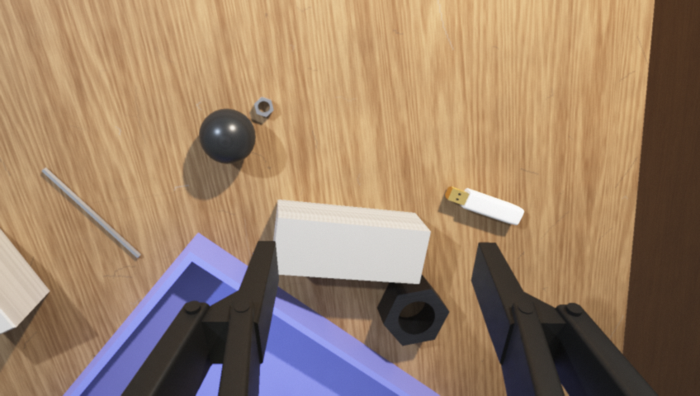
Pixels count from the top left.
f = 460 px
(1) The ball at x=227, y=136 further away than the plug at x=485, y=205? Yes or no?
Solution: No.
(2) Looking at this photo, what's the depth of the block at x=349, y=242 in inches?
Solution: 10.3
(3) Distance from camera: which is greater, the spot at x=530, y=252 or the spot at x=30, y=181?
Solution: spot at x=530, y=252
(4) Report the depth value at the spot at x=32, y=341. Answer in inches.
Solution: 11.2
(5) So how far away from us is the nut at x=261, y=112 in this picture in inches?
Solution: 10.1
